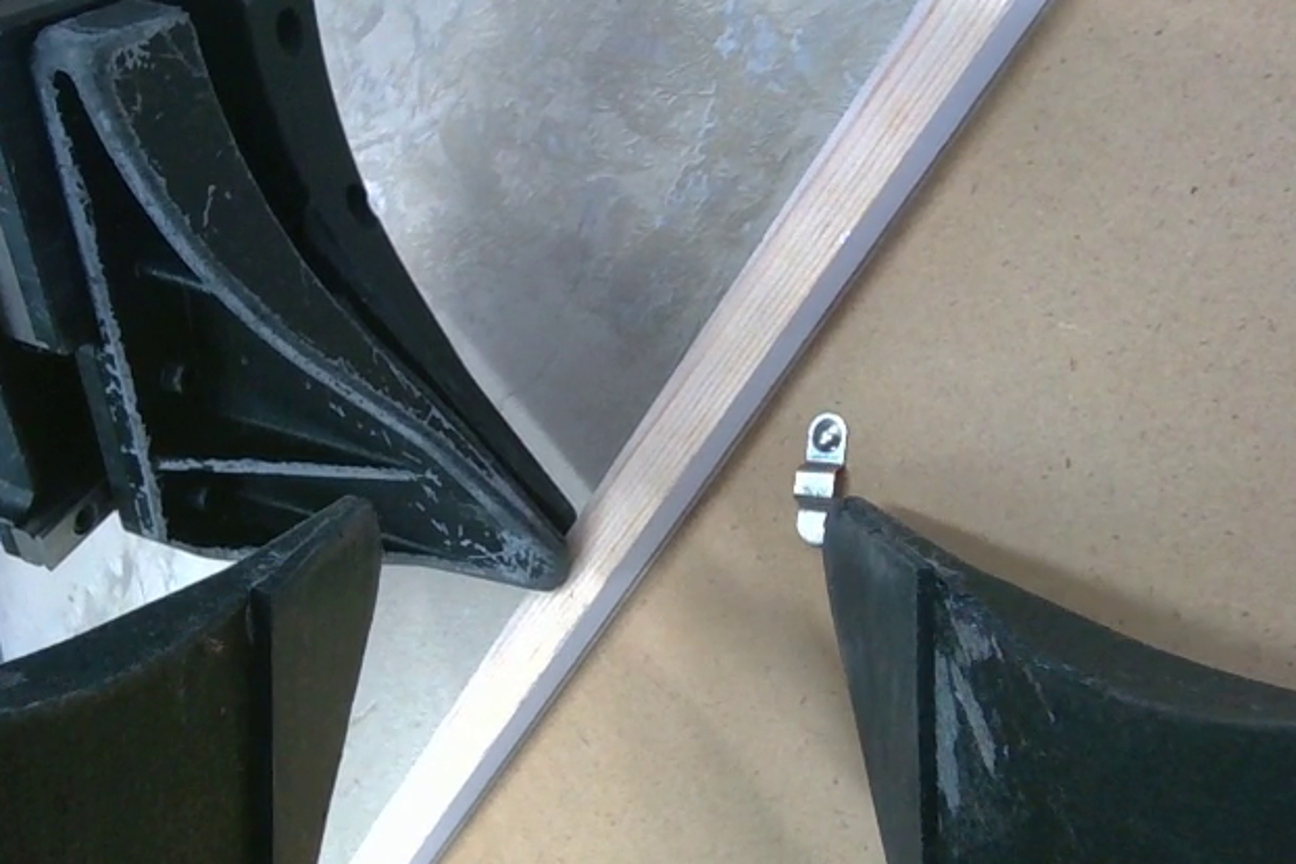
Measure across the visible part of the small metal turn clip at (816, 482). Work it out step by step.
Actual span ≈ 2.3 cm
Edges: (806, 541), (830, 412)
Span in pixels = √((830 - 806)² + (541 - 412)²) = 131 px
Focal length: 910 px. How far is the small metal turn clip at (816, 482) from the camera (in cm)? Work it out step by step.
Depth = focal length × actual span / span in pixels = 910 × 2.3 / 131 = 16.0 cm
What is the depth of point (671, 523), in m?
0.176
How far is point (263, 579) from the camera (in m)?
0.103
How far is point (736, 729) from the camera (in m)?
0.165
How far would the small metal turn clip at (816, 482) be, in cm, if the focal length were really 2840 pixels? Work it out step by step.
Depth = focal length × actual span / span in pixels = 2840 × 2.3 / 131 = 49.9 cm
